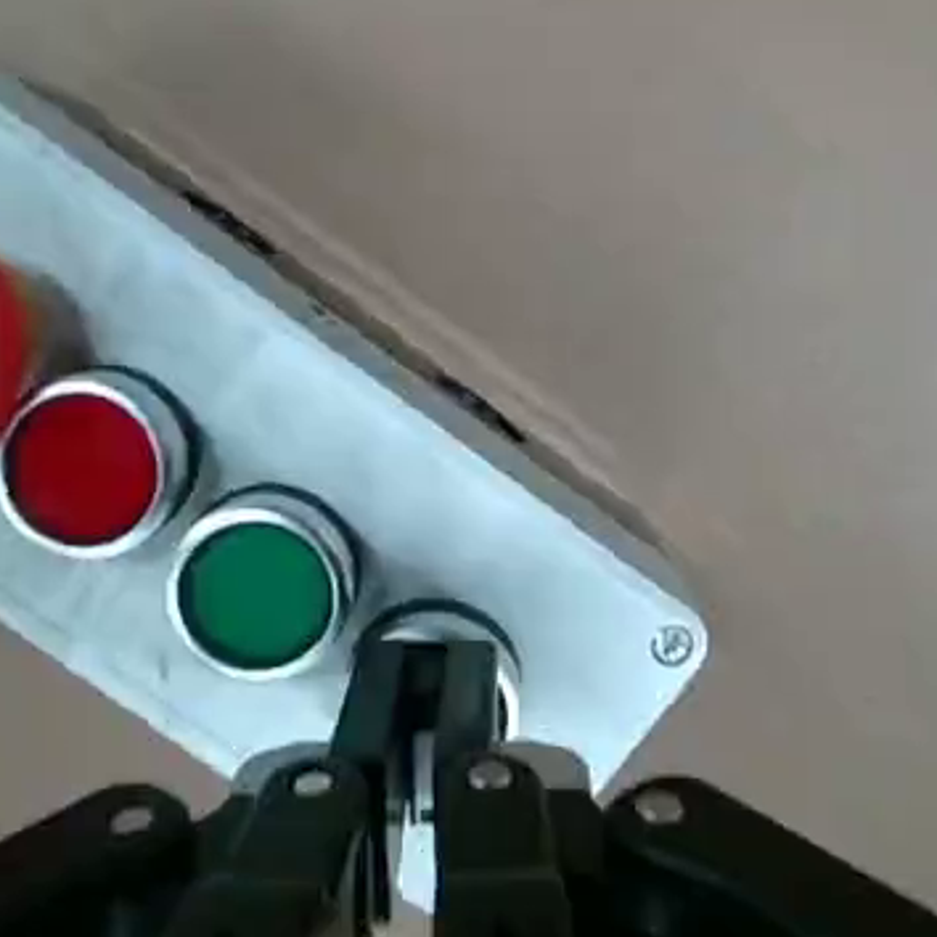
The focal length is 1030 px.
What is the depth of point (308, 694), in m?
0.17
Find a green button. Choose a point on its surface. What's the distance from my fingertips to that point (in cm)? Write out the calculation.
Where the fingertips would meet: pixel (434, 686), depth ≈ 15.6 cm
Green button: pixel (255, 588), depth ≈ 15.8 cm
Forward = object depth - fingertip depth = 15.8 - 15.6 = 0.2 cm
Right of the fingertips ≈ -2.8 cm
Down from the fingertips ≈ -1.4 cm
Straight-line distance = √(forward² + right² + down²) = √(0.2² + (-2.8)² + (-1.4)²) = 3.1 cm
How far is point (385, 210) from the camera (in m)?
0.23
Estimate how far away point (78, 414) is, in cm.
15.5
